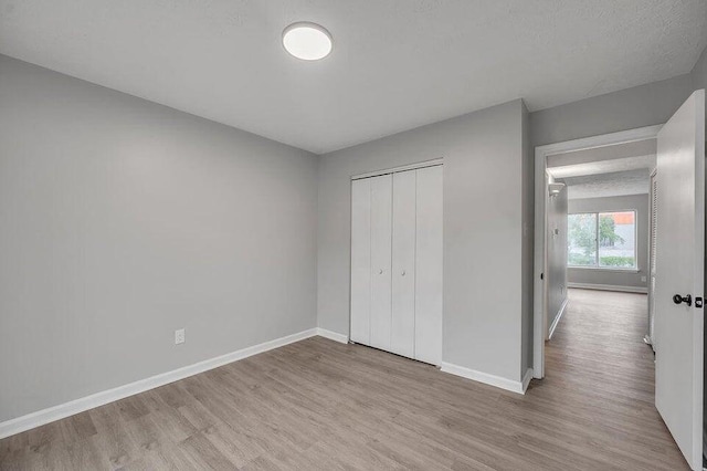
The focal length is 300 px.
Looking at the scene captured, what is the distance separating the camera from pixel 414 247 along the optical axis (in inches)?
129

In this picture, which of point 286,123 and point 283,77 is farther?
point 286,123

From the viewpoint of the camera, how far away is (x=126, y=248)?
246 centimetres

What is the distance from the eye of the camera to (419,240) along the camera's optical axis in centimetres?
324

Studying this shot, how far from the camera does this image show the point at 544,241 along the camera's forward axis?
9.45 ft

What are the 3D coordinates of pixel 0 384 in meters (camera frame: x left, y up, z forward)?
(2.28, -0.96, 1.94)

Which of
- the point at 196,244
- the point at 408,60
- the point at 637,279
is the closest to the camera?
the point at 408,60

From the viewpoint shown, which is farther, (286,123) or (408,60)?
(286,123)

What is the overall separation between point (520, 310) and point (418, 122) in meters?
2.01

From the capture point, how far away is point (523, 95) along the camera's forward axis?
2.50m

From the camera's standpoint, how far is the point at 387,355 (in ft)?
11.2

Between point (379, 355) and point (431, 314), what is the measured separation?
80 centimetres

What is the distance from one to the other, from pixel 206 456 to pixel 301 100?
8.69 ft

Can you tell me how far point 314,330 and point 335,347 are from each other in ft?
1.84

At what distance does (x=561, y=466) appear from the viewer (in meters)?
1.71

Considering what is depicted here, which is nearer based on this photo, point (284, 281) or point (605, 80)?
point (605, 80)

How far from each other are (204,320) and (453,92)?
309 cm

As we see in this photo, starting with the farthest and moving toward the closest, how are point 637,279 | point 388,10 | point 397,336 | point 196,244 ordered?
point 637,279 → point 397,336 → point 196,244 → point 388,10

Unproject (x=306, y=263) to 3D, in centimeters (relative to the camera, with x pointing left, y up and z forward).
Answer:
(63, -38, 402)

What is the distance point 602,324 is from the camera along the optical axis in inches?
186

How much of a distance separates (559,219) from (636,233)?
4.24 meters

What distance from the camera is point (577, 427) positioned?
2062 millimetres

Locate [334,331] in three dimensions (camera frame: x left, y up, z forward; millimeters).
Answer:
(255, -1263, 3955)
